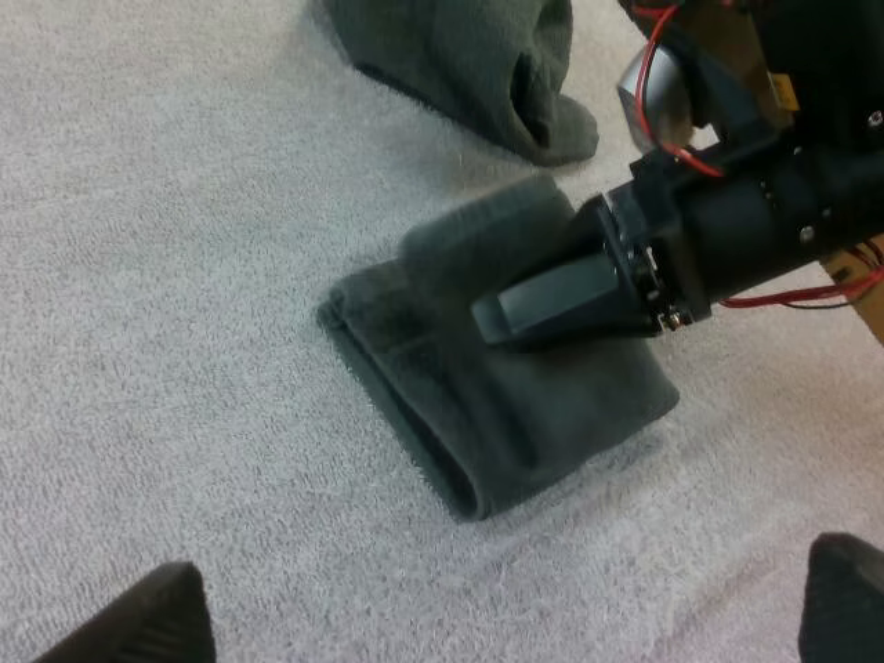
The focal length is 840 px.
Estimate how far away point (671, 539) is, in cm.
42.4
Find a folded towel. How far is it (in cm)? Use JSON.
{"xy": [456, 362], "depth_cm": 38.4}
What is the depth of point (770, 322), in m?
0.545
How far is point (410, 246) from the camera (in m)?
0.410
